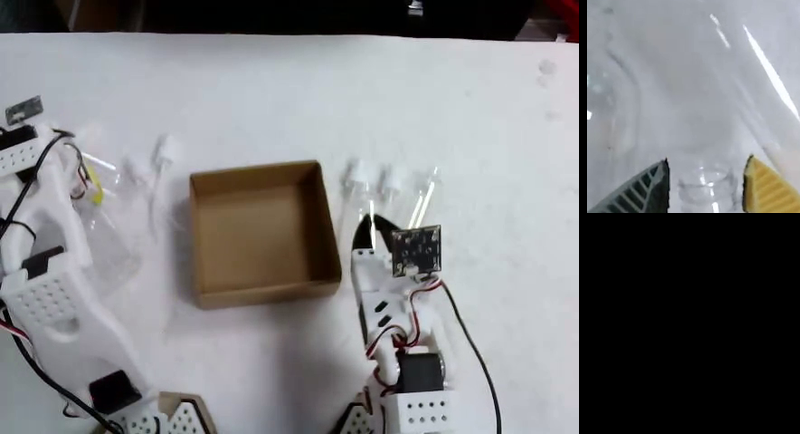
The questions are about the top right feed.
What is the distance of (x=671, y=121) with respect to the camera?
13.0cm

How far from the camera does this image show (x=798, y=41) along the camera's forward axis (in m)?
0.121

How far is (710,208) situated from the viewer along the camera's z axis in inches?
5.55

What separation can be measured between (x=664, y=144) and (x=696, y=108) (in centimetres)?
1.8

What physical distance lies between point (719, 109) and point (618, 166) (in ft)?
0.144

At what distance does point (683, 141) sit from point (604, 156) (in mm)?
30

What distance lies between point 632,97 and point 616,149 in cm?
2.1

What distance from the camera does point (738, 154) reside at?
0.133 meters

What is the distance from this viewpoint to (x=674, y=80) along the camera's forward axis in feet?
0.410

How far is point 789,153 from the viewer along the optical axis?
13.3 cm

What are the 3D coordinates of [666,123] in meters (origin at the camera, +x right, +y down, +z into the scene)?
(-0.010, 0.006, 0.130)

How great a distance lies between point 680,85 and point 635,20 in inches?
1.04

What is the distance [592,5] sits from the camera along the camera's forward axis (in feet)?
0.384

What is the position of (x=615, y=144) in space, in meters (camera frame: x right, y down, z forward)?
(-0.029, 0.014, 0.132)

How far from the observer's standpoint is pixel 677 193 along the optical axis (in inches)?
5.47

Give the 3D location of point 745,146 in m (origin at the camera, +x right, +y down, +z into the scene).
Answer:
(0.019, 0.015, 0.132)

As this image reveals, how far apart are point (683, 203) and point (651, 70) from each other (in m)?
0.054

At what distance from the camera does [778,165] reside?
13.5 cm
